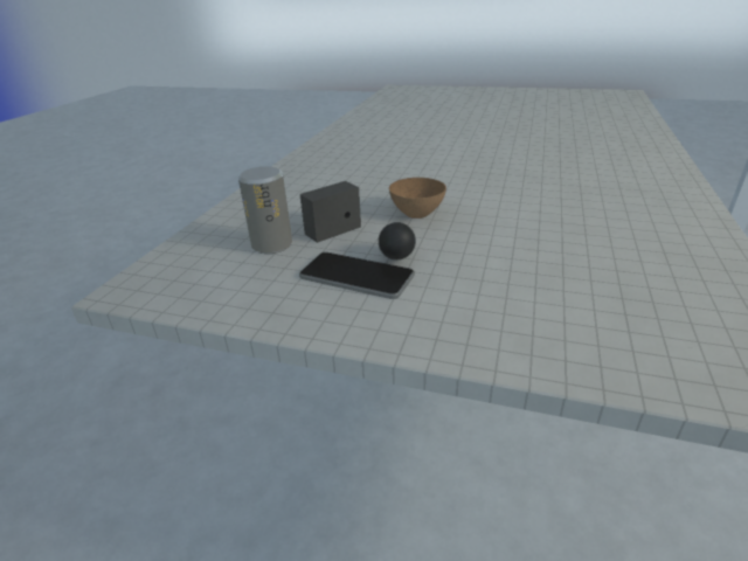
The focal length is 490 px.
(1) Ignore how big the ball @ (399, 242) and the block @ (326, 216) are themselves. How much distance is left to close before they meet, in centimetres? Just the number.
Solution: 9
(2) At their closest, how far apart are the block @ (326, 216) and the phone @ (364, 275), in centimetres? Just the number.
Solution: 5
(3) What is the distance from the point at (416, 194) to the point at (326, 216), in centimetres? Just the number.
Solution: 20
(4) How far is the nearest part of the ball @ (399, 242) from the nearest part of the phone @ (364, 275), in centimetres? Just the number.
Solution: 1
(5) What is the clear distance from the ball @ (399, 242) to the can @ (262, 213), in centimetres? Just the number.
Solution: 15
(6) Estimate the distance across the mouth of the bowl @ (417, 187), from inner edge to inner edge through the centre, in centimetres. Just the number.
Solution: 10
